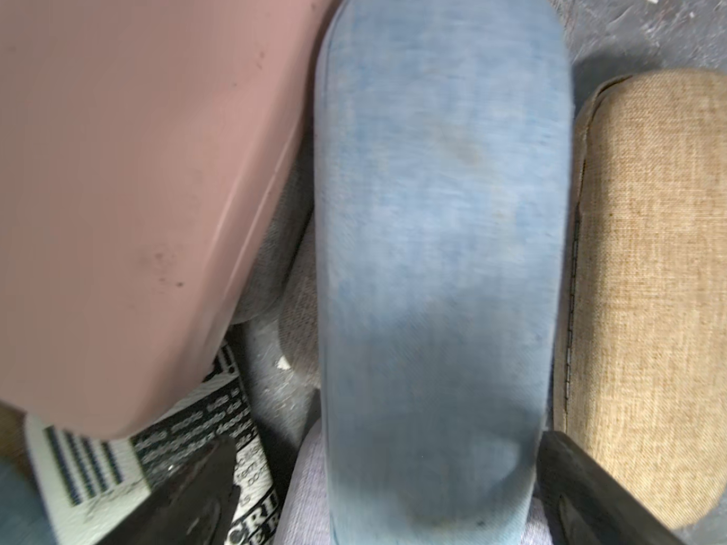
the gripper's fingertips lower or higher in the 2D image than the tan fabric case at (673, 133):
lower
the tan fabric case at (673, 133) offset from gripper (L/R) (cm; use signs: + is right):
9.1
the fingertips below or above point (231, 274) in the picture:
below
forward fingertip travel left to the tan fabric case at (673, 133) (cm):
5.5
